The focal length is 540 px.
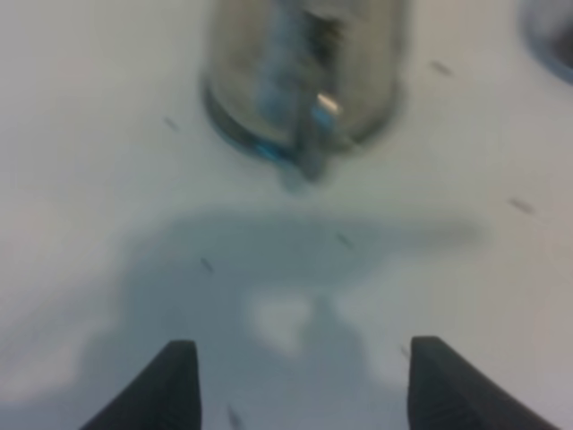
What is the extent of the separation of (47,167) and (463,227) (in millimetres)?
196

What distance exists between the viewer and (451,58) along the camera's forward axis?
0.973ft

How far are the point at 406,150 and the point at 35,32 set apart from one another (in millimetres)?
211

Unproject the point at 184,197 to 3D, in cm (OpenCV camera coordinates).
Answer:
(-4.7, -0.7, 25.3)

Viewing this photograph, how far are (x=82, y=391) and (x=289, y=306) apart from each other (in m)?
0.087

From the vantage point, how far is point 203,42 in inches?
11.78

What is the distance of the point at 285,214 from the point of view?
250 millimetres

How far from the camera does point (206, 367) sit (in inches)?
8.53

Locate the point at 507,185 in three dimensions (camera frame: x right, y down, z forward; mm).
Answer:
(105, -13, 260)

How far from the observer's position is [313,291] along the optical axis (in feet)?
0.765

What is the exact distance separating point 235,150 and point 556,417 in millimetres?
178

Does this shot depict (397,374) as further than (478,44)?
No

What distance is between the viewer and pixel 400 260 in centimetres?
24.1

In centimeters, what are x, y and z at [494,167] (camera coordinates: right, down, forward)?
(10.1, -2.1, 26.5)

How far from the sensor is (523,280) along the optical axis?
23.8cm

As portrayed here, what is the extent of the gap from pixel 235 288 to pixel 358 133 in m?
0.094

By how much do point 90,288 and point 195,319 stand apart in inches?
1.84

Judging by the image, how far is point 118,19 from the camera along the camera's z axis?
0.308 metres

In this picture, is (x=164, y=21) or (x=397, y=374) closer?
(x=397, y=374)

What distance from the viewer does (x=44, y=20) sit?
0.307m
